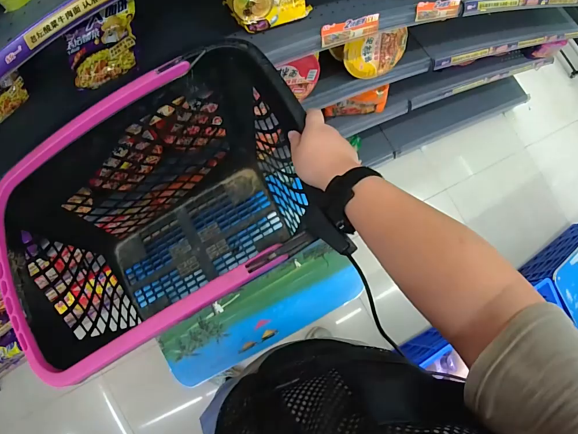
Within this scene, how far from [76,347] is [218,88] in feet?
1.80

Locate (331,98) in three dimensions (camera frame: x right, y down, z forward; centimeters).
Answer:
(10.3, -31.2, 89.7)

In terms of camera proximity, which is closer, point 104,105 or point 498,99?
point 104,105

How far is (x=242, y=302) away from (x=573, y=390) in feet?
2.74

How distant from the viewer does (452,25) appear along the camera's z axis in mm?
898

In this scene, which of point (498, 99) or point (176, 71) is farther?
point (498, 99)

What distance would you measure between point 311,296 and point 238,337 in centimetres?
22.2

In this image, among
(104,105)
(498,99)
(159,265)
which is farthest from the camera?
(498,99)

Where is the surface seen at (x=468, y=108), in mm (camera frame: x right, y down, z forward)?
(829, -539, 1483)

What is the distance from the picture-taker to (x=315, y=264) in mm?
937

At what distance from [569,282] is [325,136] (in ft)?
3.69

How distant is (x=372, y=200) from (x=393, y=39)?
62.9cm

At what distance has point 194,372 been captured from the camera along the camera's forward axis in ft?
2.87

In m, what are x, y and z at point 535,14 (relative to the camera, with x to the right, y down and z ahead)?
(0.868, -0.799, 0.931)

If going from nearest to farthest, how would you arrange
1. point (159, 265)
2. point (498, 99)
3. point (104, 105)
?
point (104, 105) < point (159, 265) < point (498, 99)

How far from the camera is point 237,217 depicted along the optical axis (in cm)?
91.8

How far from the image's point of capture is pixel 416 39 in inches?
35.06

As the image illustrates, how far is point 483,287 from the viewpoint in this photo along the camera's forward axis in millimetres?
250

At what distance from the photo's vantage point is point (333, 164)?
41.4 cm

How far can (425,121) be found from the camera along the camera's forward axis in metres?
1.43

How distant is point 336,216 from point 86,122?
0.43 m

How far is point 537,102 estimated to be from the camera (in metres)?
1.59
